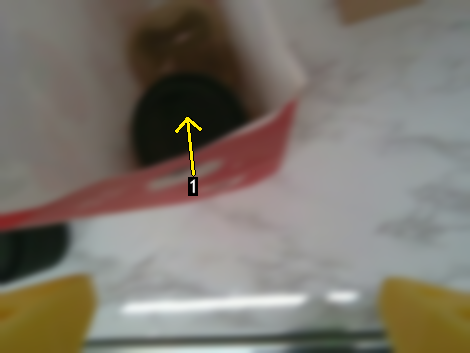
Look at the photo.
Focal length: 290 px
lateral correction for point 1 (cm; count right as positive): -3.5
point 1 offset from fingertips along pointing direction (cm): 13.4
